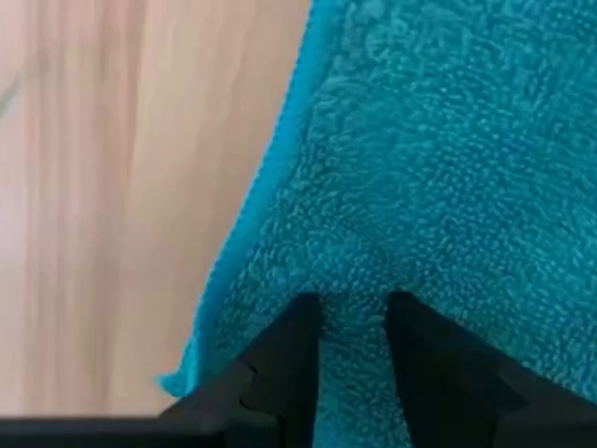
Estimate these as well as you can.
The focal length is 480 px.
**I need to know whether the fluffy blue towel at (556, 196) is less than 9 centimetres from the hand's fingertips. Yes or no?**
Yes

